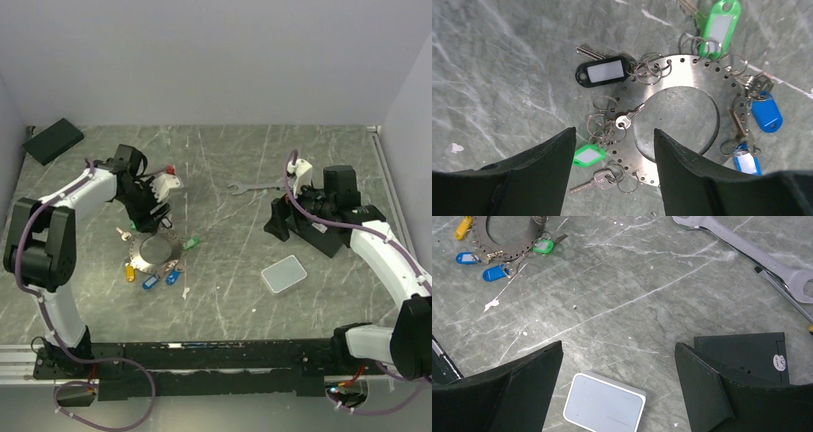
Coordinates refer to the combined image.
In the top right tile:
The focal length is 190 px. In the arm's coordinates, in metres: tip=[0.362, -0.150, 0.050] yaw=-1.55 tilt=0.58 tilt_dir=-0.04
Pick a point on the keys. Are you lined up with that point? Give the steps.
Keys: at (629, 117)
Spot straight below the gripper: (614, 115)
Error right in the picture ≈ 0.014 m
Error up in the picture ≈ -0.002 m
Picture right, in the arm's axes = (cos(yaw), sin(yaw)) = (cos(-1.55), sin(-1.55)) = (0.021, -1.000)
Picture up, in the arm's axes = (-sin(yaw), cos(yaw)) = (1.000, 0.021)
Move = error right * picture right + error up * picture up = 0.014 * (0.021, -1.000) + (-0.002) * (1.000, 0.021) = (-0.002, -0.014) m
Target = tip + move = (0.362, -0.150) + (-0.002, -0.014) = (0.360, -0.164) m
Length of the move = sqrt((-0.002)^2 + (-0.014)^2) = 0.014 m
Lined up (within 0.02 m)? 0.014 < 0.02, so yes
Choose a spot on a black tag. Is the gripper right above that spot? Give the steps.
Black tag: at (605, 71)
Spot straight below the gripper: (614, 115)
Error right in the picture ≈ -0.008 m
Error up in the picture ≈ 0.041 m
Picture right, in the arm's axes = (cos(yaw), sin(yaw)) = (cos(-1.55), sin(-1.55)) = (0.021, -1.000)
Picture up, in the arm's axes = (-sin(yaw), cos(yaw)) = (1.000, 0.021)
Move = error right * picture right + error up * picture up = -0.008 * (0.021, -1.000) + 0.041 * (1.000, 0.021) = (0.041, 0.009) m
Target = tip + move = (0.362, -0.150) + (0.041, 0.009) = (0.403, -0.141) m
Length of the move = sqrt(0.041^2 + 0.009^2) = 0.042 m
Lined up (within 0.02 m)? 0.042 >= 0.02, so no
